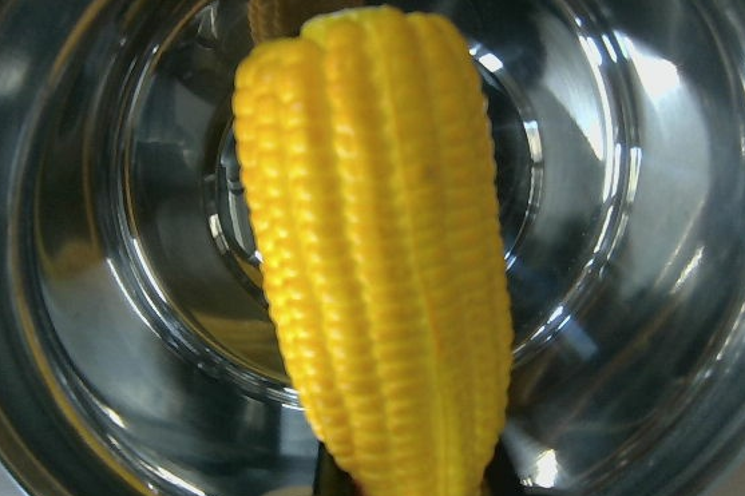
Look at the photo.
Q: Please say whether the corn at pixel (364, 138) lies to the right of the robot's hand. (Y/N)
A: N
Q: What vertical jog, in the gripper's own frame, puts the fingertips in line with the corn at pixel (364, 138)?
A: up by 3.1 inches
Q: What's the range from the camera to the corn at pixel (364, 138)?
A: 4.0 inches
